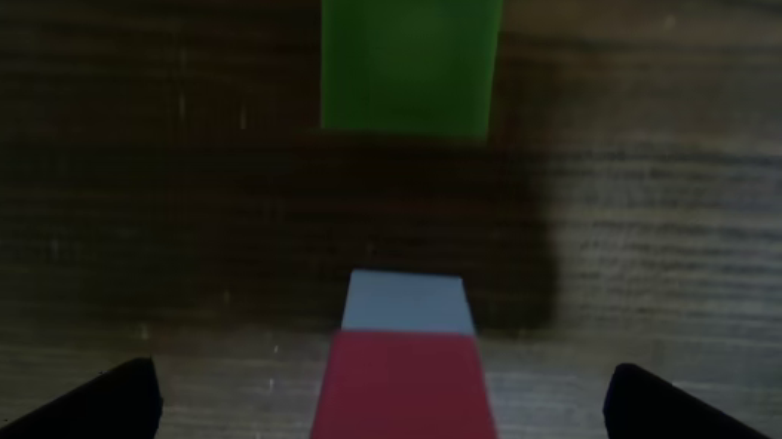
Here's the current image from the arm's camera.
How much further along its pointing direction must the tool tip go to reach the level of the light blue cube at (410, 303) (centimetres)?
1.1
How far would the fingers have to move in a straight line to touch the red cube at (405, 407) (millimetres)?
28
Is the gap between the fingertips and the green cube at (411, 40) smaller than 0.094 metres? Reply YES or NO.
YES
